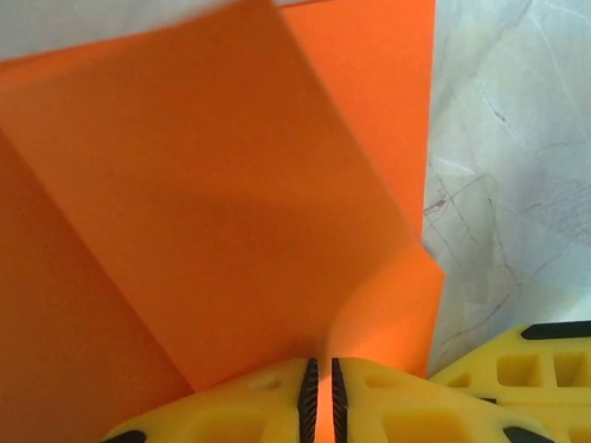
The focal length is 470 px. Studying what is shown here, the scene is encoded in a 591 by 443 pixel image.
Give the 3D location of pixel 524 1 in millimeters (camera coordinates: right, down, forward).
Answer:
(46, -44, 89)

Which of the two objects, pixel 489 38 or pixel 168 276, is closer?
pixel 168 276

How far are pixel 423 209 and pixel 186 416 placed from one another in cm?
5.7

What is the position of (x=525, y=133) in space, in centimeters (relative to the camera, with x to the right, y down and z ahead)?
(5.5, -2.1, 10.7)

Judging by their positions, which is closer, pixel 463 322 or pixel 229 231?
pixel 229 231

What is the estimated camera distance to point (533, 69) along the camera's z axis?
0.099m

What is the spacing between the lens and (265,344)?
81 millimetres

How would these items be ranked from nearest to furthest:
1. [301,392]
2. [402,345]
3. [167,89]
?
[167,89]
[301,392]
[402,345]

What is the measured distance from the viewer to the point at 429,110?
0.085m

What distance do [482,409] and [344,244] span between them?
0.108ft

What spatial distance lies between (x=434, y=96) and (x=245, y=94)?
0.134ft

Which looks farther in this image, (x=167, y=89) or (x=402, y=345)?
(x=402, y=345)

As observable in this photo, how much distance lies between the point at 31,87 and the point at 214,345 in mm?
45

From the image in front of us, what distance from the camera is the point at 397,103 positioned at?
7.7 centimetres

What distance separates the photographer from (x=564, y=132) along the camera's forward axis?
4.64 inches

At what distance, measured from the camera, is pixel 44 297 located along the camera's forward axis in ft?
0.189

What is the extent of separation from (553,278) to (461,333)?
0.049 metres

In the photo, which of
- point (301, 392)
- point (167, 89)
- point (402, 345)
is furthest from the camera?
point (402, 345)

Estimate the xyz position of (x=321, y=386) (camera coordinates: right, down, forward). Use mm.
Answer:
(5, 33, 95)

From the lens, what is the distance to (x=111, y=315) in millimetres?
63

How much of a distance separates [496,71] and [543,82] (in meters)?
0.019

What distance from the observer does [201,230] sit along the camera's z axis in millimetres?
64

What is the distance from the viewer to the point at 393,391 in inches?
2.88
